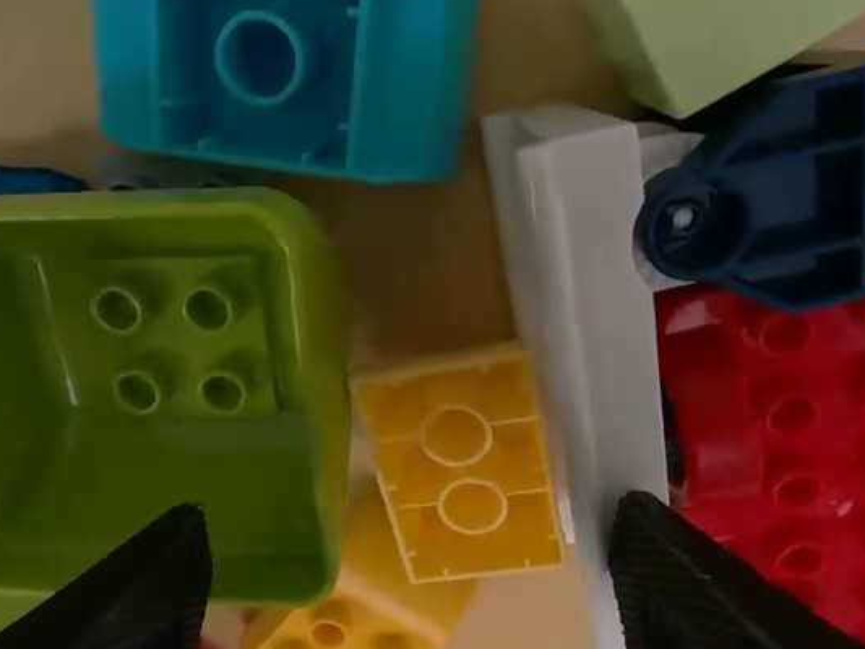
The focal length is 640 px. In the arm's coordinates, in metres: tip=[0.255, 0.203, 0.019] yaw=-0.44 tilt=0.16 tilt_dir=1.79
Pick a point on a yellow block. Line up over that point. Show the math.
Yellow block: pixel (455, 427)
Going straight down, the gripper lands at: (420, 460)
Error right in the picture ≈ 0.006 m
Error up in the picture ≈ 0.007 m
Picture right, in the arm's axes = (cos(yaw), sin(yaw)) = (cos(-0.44), sin(-0.44)) = (0.905, -0.426)
Picture up, in the arm's axes = (-sin(yaw), cos(yaw)) = (0.426, 0.905)
Move = error right * picture right + error up * picture up = 0.006 * (0.905, -0.426) + 0.007 * (0.426, 0.905) = (0.008, 0.004) m
New position = tip + move = (0.255, 0.203) + (0.008, 0.004) = (0.263, 0.207) m
Distance to move = sqrt(0.008^2 + 0.004^2) = 0.009 m
Lined up before the move (within 0.02 m)? 0.009 < 0.02, so yes
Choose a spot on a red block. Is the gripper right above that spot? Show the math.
Red block: pixel (791, 403)
Going straight down, the gripper lands at: (420, 460)
Error right in the picture ≈ 0.062 m
Error up in the picture ≈ 0.013 m
Picture right, in the arm's axes = (cos(yaw), sin(yaw)) = (cos(-0.44), sin(-0.44)) = (0.905, -0.426)
Picture up, in the arm's axes = (-sin(yaw), cos(yaw)) = (0.426, 0.905)
Move = error right * picture right + error up * picture up = 0.062 * (0.905, -0.426) + 0.013 * (0.426, 0.905) = (0.062, -0.015) m
New position = tip + move = (0.255, 0.203) + (0.062, -0.015) = (0.317, 0.188) m
Distance to move = sqrt(0.062^2 + (-0.015)^2) = 0.064 m
Lined up (within 0.02 m)? 0.064 >= 0.02, so no
